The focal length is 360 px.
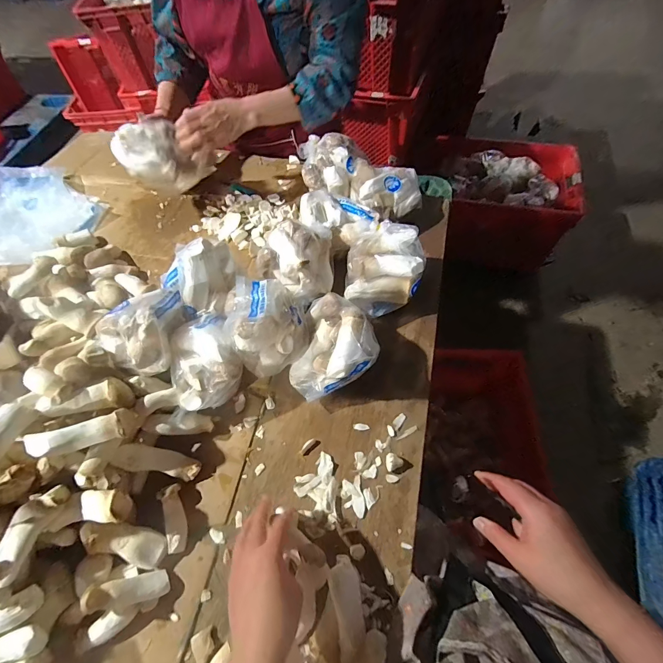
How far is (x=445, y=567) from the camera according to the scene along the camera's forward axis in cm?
50.8

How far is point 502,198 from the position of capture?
4.499 ft

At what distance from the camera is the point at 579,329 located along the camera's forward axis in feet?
4.730

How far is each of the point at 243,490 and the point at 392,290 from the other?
40.3 cm

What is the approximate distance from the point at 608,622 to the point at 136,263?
900 millimetres

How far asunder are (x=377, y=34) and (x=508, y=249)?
0.863 metres

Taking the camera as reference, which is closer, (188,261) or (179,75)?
(188,261)

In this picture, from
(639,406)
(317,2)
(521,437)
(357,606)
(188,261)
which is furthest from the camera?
(639,406)

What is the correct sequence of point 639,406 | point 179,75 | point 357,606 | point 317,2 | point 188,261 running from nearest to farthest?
point 357,606 < point 188,261 < point 317,2 < point 179,75 < point 639,406

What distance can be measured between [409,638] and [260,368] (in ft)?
1.267

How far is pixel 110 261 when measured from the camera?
0.730m

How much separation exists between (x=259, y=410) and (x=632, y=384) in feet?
4.921

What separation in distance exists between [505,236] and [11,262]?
151.0 centimetres

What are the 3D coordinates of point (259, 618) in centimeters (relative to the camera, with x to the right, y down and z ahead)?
(-6.8, 27.2, 33.8)

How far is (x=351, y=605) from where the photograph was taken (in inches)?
16.40

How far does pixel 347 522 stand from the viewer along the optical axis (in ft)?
1.653

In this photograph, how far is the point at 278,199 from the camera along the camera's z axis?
0.815 m

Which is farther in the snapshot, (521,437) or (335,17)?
(521,437)

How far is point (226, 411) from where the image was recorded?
23.32 inches

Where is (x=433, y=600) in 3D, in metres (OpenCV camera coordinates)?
(0.126, 0.334, 0.442)

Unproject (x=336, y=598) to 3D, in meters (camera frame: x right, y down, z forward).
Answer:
(0.006, 0.310, 0.414)

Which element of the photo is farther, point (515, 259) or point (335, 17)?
point (515, 259)

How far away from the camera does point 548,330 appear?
1.433 m
